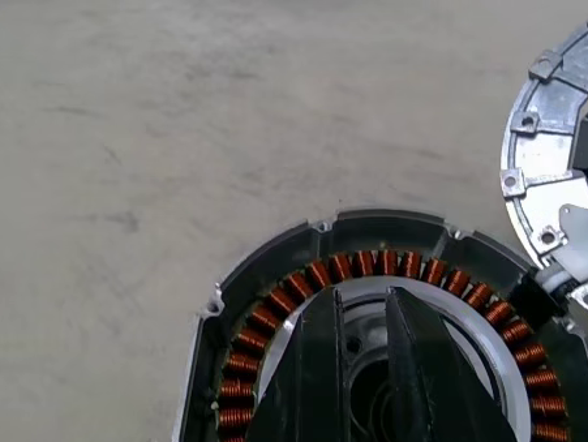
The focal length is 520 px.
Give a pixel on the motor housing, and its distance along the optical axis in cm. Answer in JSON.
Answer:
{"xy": [286, 307], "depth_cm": 10.1}

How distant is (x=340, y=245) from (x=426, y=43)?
0.10m

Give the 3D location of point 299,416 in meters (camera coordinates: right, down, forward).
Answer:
(0.001, 0.024, 0.063)

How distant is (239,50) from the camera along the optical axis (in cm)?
17.0

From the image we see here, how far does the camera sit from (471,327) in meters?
0.10

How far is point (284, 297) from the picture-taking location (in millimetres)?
102

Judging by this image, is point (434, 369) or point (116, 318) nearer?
point (434, 369)

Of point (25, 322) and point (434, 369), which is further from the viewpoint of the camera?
point (25, 322)

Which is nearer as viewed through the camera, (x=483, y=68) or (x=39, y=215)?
(x=39, y=215)

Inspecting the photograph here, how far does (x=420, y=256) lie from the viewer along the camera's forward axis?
0.11 metres

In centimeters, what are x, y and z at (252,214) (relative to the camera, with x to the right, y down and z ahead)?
(-1.1, -0.2, 13.4)

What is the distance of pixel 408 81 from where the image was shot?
0.538 feet

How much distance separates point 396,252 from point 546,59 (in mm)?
52

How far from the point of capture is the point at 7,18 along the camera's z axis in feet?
0.58

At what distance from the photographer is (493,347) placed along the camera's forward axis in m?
0.10

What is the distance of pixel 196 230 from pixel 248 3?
0.10m

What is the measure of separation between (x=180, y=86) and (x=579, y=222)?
0.12 meters

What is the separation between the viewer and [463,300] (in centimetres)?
10.3
